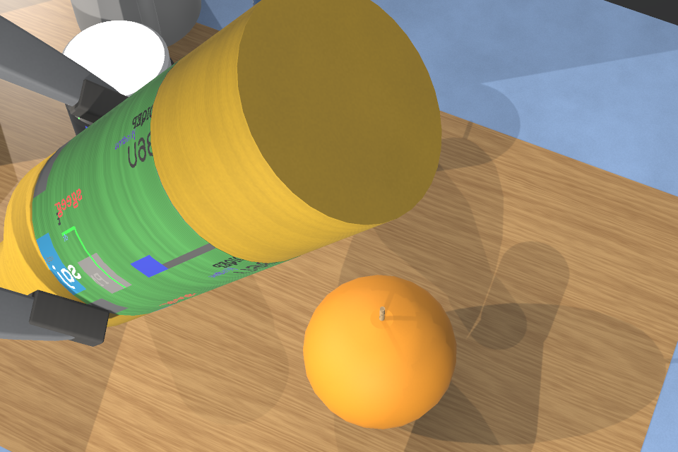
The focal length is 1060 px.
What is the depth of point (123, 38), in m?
0.569
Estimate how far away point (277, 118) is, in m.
0.234
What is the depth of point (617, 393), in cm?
57.5
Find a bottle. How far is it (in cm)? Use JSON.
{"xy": [232, 162], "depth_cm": 23.7}
